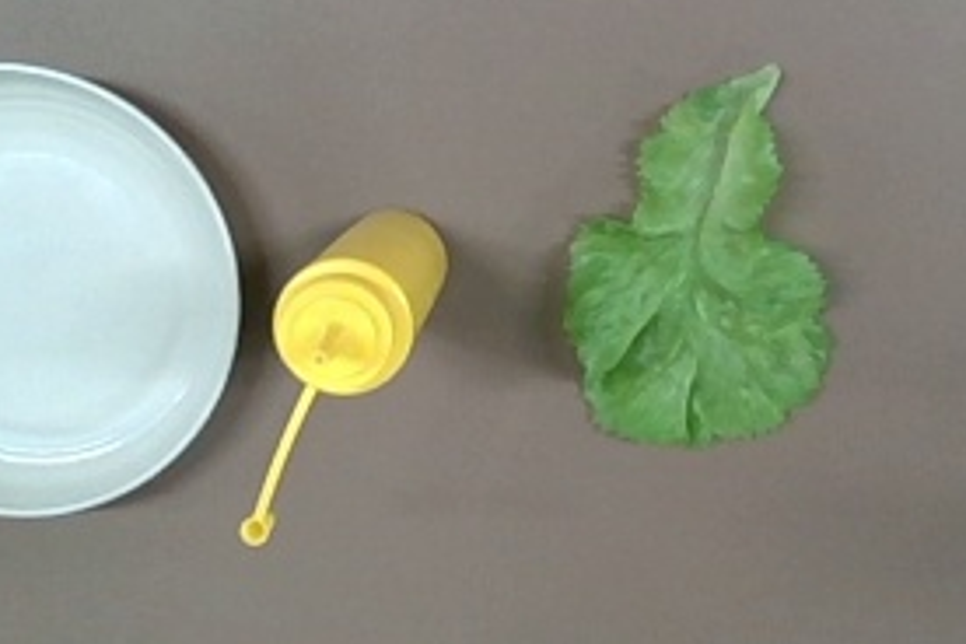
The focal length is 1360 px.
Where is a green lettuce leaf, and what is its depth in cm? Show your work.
Pixel: (694, 313)
Edges: (656, 131), (724, 439)
Apparent size = √((724 − 656)² + (439 − 131)²) = 315 px
True size ≈ 13.9 cm
Depth = focal length × true size ÷ apparent size = 1360 × 13.9 ÷ 315 = 60.0 cm
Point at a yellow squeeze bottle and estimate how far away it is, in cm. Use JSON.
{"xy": [351, 313], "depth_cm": 44.9}
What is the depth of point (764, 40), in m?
0.587
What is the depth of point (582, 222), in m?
0.599
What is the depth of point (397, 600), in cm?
62.2
